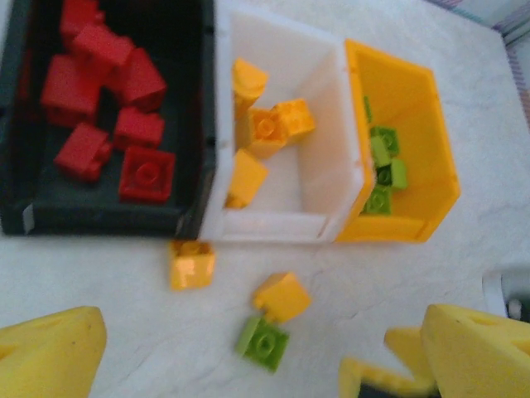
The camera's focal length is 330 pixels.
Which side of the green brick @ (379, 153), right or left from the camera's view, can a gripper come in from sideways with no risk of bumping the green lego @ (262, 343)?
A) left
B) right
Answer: B
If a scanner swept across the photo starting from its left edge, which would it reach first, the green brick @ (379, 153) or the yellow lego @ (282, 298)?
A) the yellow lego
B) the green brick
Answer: A
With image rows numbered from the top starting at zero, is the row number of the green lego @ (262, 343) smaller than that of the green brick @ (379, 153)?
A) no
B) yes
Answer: A
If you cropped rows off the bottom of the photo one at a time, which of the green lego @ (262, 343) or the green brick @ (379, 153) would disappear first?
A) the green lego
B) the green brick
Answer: A
